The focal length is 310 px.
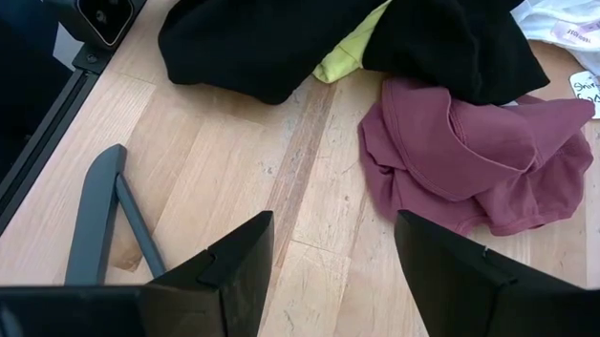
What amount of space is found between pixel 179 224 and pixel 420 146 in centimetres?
18.0

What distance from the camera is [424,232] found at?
0.084m

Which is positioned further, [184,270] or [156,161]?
[156,161]

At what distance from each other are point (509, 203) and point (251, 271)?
216 millimetres

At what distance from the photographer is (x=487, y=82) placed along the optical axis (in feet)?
0.781

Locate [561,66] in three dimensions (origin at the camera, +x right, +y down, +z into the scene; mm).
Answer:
(263, -103, 306)

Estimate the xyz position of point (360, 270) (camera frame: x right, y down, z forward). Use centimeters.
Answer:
(4.4, 7.5, 22.5)

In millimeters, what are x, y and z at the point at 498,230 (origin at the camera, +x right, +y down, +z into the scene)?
(142, 45, 219)

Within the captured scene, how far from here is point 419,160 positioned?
21.8 cm

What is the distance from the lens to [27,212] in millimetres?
212

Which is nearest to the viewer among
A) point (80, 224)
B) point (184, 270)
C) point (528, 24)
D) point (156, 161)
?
point (184, 270)

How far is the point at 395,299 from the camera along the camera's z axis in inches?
8.72

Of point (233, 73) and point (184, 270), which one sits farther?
point (233, 73)

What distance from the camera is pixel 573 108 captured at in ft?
0.682

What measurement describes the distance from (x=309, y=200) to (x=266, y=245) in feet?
0.482

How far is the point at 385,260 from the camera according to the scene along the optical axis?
0.753 feet

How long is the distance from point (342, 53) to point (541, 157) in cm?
16.6

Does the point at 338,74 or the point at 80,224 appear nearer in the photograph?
the point at 80,224

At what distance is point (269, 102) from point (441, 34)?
0.133m

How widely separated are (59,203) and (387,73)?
0.279 metres

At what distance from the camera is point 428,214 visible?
224 millimetres

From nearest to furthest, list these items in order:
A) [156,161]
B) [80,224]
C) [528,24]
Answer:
[80,224], [156,161], [528,24]

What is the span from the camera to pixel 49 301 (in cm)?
3.5
